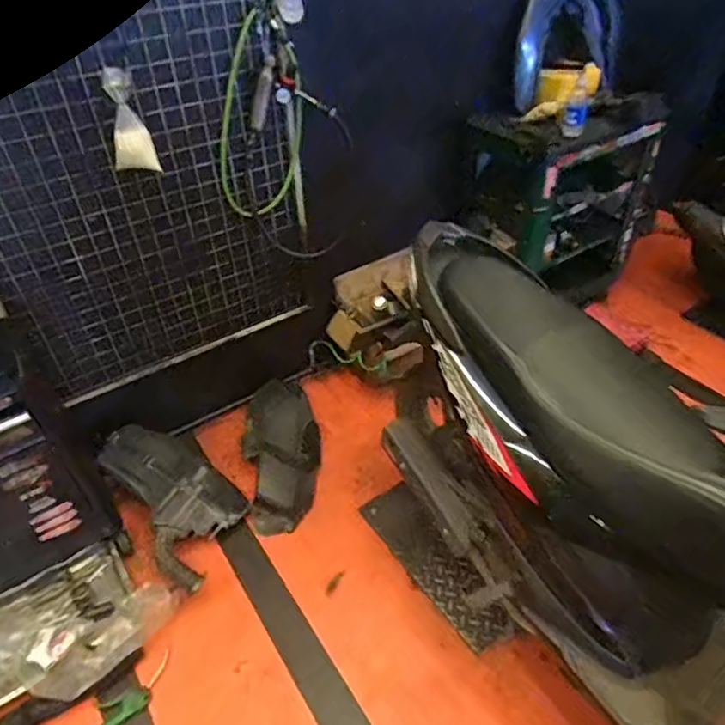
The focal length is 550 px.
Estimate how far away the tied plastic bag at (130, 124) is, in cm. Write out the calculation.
Edges: (104, 67), (139, 169)
True size ~ 25.6 cm
Size in pixels = sqrt((139 - 104)**2 + (169 - 67)**2) = 108 px
Depth = focal length * true size / size in pixels = 550 * 25.6 / 108 = 130.4 cm
